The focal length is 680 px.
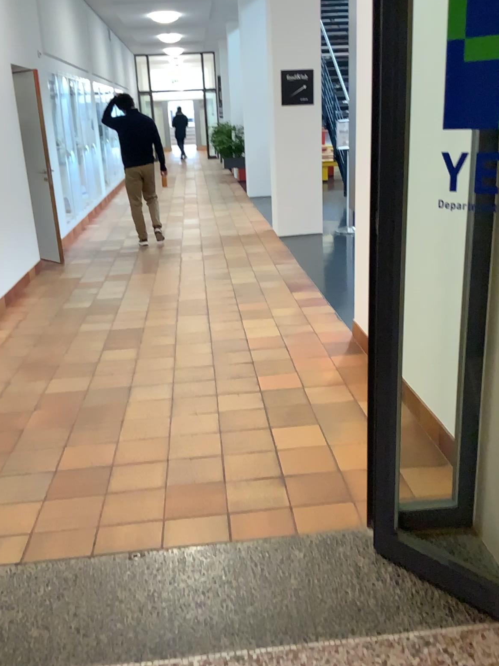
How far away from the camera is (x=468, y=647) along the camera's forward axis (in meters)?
1.96

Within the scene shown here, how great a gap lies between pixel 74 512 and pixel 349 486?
1129mm

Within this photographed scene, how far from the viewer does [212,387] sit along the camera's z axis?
13.0 feet

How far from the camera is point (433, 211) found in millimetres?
3151

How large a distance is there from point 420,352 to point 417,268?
1.36 ft

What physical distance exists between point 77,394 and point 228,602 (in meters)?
2.09

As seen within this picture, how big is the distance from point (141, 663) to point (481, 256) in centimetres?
161

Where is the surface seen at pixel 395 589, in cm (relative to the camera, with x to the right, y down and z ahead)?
(47, 84, 221)

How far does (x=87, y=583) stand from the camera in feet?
7.62

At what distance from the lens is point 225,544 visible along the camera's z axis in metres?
2.50

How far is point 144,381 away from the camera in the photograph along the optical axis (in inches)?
162

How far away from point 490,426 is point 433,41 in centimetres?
162

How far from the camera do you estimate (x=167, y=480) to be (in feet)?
9.70

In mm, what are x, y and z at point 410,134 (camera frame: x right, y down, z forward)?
(721, -885, 3042)

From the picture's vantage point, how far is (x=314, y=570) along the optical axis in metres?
2.33

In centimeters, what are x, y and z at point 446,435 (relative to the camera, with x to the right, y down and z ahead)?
(93, 48, 320)

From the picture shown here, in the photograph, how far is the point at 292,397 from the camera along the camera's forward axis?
379cm

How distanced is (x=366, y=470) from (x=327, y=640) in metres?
0.59

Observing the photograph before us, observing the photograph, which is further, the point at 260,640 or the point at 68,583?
the point at 68,583
